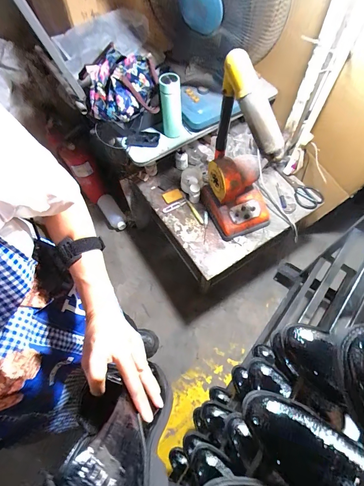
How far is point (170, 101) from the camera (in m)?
0.833
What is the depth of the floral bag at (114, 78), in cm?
83.5
